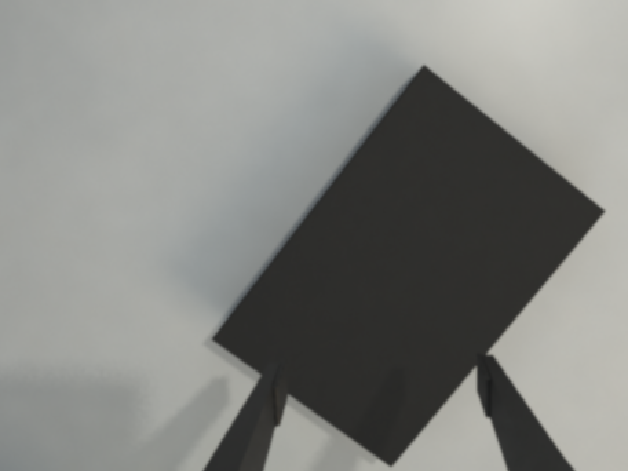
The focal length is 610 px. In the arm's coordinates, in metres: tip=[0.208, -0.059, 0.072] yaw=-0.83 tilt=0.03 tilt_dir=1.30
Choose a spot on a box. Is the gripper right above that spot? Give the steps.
Box: pixel (409, 267)
Spot straight below the gripper: (382, 299)
Offset right in the picture ≈ 0.011 m
Offset up in the picture ≈ 0.013 m
Picture right, in the arm's axes = (cos(yaw), sin(yaw)) = (cos(-0.83), sin(-0.83)) = (0.675, -0.738)
Picture up, in the arm's axes = (-sin(yaw), cos(yaw)) = (0.738, 0.675)
Move = offset right · picture right + offset up · picture up = 0.011 · (0.675, -0.738) + 0.013 · (0.738, 0.675) = (0.017, 0.001) m
New position = tip + move = (0.208, -0.059) + (0.017, 0.001) = (0.225, -0.058) m
Length of the move = √(0.017² + 0.001²) = 0.017 m
Lined up (within 0.02 m)? 0.017 < 0.02, so yes
